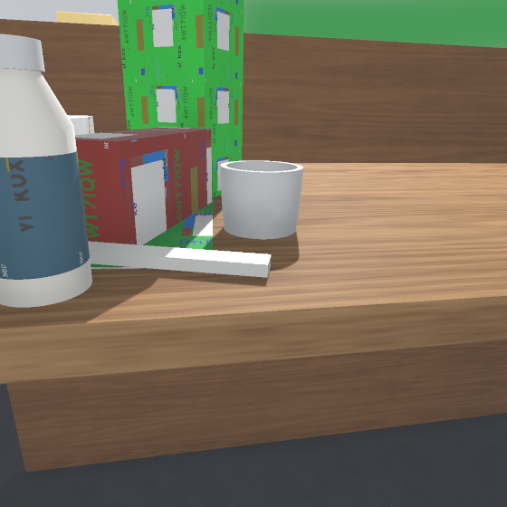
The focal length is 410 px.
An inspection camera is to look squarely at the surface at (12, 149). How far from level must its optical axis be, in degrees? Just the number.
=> 0
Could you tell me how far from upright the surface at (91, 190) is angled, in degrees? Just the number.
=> 0
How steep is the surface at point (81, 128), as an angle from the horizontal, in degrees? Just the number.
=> 90
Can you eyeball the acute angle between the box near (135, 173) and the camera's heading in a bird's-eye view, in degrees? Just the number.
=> 14
